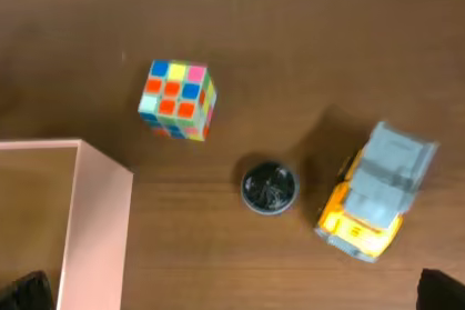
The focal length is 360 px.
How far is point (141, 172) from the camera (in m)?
0.39
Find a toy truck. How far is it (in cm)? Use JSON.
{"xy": [373, 196], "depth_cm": 26.6}
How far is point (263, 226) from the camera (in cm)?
34.8
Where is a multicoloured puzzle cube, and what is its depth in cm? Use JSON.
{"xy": [178, 101], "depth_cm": 33.9}
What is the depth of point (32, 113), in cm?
43.2
